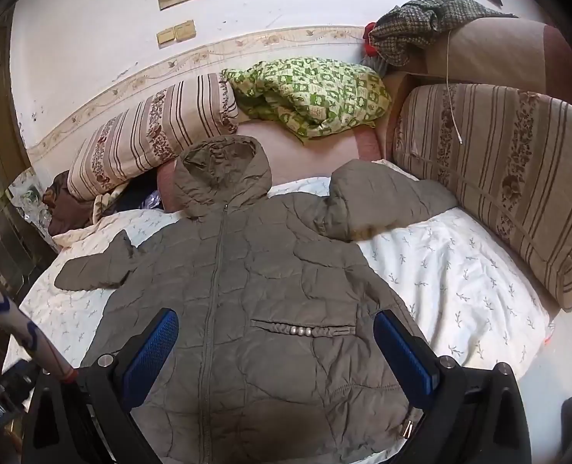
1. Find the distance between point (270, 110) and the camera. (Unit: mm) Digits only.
771
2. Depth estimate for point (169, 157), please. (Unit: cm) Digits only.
72.2
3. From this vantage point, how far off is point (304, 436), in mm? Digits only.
170
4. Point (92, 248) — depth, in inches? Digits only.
24.5
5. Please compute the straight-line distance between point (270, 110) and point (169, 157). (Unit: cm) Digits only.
39.6
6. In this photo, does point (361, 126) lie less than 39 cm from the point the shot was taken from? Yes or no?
No.
